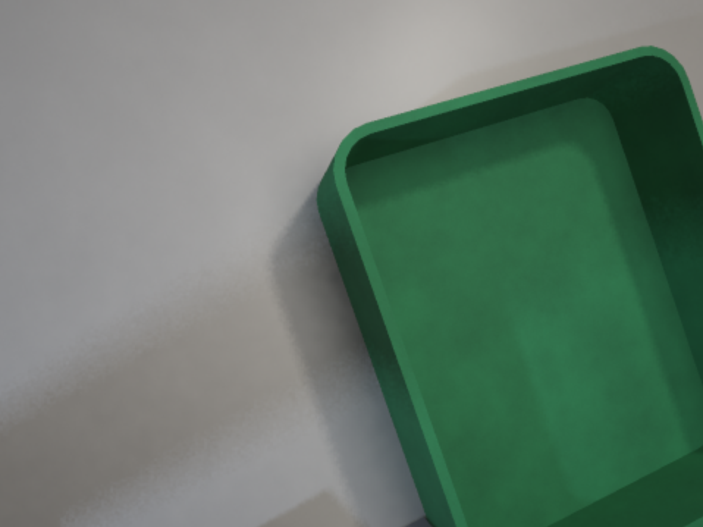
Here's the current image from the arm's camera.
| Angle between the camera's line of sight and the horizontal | 77 degrees |
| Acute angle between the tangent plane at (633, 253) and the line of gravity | 90 degrees |
